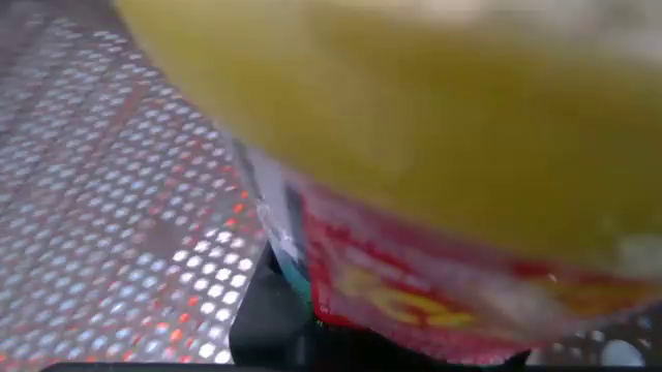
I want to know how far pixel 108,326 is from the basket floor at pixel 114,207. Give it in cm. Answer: 8.4 cm
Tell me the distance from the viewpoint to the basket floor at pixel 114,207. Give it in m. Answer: 0.255 m
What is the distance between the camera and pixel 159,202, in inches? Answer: 10.0 in
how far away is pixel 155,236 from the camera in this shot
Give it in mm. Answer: 249 mm
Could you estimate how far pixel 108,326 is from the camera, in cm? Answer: 23.7 cm
